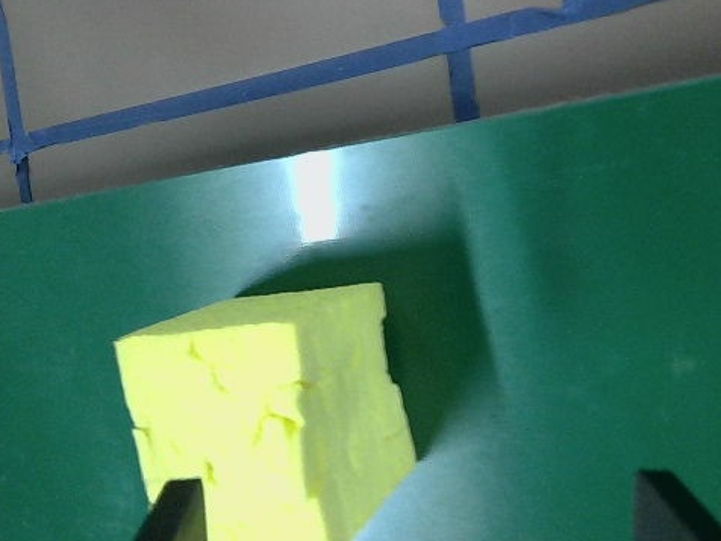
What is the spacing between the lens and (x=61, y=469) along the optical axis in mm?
292

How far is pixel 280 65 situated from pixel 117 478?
0.602 feet

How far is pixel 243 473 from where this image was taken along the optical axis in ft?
0.62

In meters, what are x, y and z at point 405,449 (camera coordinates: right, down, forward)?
(0.014, 0.056, 0.225)

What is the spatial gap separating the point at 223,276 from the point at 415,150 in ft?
0.27

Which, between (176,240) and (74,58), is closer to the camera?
(176,240)

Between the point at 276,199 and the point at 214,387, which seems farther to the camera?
the point at 276,199

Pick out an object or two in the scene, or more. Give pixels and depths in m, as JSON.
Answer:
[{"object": "block", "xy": [273, 419], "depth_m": 0.183}]

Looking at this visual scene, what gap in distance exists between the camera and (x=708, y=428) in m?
0.19

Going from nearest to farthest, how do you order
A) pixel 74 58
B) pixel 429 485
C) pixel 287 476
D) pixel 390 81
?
1. pixel 287 476
2. pixel 429 485
3. pixel 390 81
4. pixel 74 58

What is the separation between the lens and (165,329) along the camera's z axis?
7.97 inches

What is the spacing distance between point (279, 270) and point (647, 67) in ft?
0.49

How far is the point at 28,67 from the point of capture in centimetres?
36.4

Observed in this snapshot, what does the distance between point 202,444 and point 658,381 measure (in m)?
0.13

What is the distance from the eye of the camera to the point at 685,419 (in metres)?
0.19

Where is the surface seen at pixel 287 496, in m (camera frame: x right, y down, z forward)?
(-0.019, 0.058, 0.184)

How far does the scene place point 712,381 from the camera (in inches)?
7.46

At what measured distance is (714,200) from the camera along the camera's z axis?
183mm
